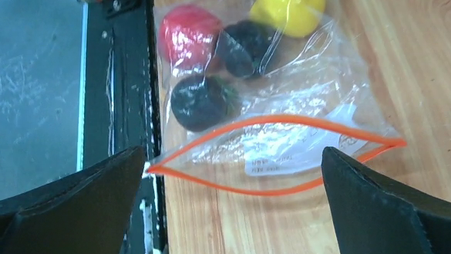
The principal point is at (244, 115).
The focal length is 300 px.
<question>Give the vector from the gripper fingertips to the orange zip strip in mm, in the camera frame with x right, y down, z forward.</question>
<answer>(68, 55, 161)</answer>
